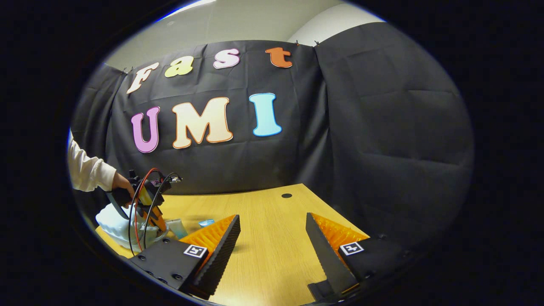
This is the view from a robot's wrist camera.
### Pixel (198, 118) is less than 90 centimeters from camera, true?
yes

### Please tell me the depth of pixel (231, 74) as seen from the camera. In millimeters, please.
approx. 711 millimeters

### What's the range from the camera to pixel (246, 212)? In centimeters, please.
approx. 56.7 centimeters

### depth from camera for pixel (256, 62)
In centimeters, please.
approx. 73.0 centimeters

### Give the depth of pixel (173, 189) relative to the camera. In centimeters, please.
approx. 70.6 centimeters

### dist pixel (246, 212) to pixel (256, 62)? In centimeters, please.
approx. 107.2 centimeters

